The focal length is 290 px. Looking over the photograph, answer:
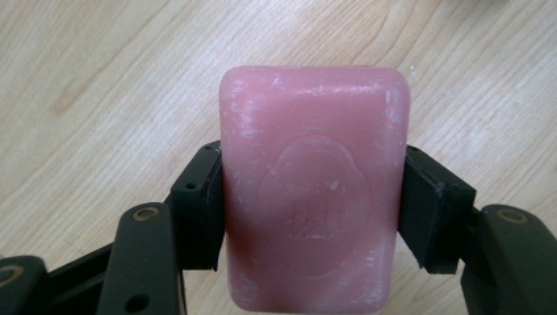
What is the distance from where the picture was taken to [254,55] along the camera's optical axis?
0.144m

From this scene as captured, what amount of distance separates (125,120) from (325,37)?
0.111 meters

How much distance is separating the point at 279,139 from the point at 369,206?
0.030 meters

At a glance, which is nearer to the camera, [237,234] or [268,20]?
[237,234]

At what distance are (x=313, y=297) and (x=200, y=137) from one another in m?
0.100

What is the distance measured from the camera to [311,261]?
0.260ft

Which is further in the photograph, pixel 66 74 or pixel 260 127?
pixel 66 74

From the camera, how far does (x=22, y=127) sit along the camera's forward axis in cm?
14.6

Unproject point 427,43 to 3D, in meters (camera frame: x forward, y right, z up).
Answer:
(0.145, 0.076, 0.059)

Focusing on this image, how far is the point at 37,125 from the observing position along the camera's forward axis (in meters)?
0.146

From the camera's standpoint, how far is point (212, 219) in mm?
75

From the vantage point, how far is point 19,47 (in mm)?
139

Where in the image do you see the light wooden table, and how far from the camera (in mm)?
[99,85], 143 mm

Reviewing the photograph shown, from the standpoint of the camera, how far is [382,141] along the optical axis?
0.073 m

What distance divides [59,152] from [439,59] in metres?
0.205

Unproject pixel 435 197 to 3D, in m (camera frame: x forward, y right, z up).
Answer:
(0.069, 0.038, -0.010)

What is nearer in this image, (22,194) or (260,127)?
(260,127)

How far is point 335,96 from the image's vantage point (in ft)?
0.232
